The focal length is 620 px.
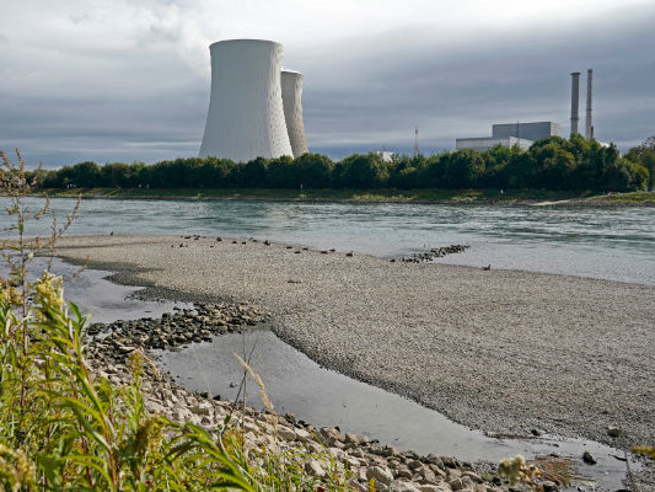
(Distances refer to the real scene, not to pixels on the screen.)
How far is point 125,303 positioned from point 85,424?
1026 centimetres

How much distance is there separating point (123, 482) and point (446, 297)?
10.5m

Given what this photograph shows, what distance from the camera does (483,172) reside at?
213ft

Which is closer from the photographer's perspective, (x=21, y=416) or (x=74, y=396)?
(x=74, y=396)

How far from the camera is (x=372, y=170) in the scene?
228 feet

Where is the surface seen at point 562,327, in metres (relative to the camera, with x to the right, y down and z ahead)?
(3.49, 1.22, 9.36)

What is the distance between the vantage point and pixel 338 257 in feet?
58.0

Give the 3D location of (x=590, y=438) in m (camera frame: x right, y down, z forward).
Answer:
(2.30, 1.68, 5.51)

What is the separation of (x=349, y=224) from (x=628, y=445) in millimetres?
28057

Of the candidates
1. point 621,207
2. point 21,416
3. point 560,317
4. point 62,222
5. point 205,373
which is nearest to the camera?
point 21,416

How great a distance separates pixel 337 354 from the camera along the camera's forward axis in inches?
312

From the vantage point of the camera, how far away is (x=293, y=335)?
8.83m

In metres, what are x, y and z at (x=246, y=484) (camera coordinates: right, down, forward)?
(-0.21, 0.60, 1.56)

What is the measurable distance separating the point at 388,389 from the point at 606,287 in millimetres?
8334

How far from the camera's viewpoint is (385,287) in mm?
12748

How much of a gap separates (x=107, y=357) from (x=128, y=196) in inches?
2830

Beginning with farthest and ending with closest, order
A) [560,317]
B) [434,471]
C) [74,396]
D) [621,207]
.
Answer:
1. [621,207]
2. [560,317]
3. [434,471]
4. [74,396]

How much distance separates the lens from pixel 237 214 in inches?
1667

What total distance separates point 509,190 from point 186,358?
59387 mm

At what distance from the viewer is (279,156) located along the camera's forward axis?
222ft

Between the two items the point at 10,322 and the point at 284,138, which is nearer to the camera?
the point at 10,322

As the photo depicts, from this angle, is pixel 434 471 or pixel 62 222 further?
pixel 62 222

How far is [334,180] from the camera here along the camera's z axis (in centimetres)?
7114
